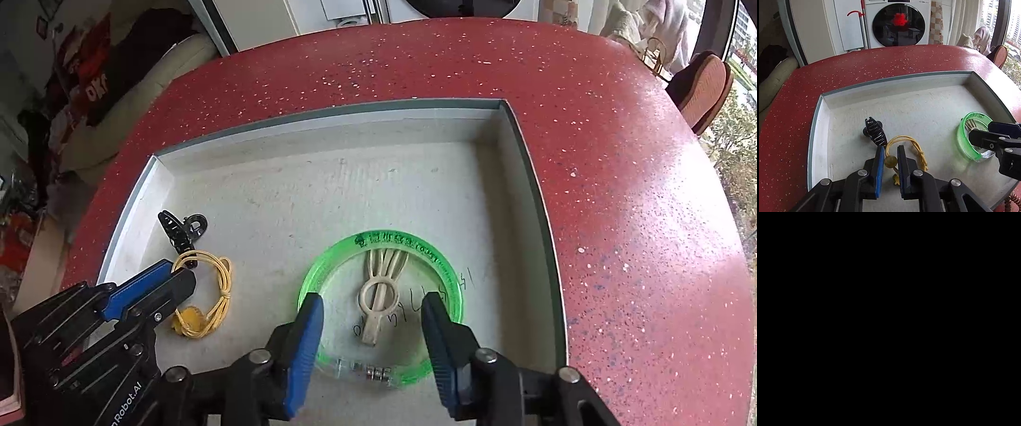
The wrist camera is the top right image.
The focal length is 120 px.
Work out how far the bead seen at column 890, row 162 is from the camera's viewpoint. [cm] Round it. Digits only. 11
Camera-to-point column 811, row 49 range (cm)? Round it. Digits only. 73
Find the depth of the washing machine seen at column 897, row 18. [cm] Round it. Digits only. 89
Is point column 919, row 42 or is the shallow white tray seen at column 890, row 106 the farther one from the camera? point column 919, row 42
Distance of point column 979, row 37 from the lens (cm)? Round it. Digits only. 56
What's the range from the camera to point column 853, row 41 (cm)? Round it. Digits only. 104
